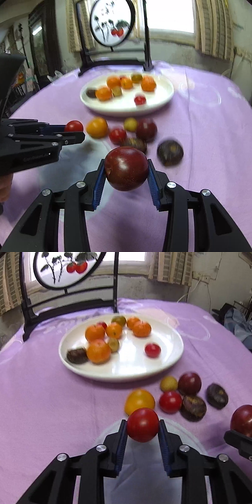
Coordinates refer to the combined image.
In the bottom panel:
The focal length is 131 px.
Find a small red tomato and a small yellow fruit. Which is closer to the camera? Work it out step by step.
Small red tomato: pixel (142, 424), depth ≈ 10.5 cm
Small yellow fruit: pixel (168, 383), depth ≈ 19.6 cm
Compare the depths: 10.5 < 19.6
Answer: small red tomato
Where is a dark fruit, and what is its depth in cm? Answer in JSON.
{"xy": [77, 355], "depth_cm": 19.8}
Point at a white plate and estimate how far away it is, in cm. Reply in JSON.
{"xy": [165, 366], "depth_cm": 18.8}
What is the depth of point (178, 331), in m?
0.320
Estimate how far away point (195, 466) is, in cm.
6.1
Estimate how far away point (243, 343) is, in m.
0.716
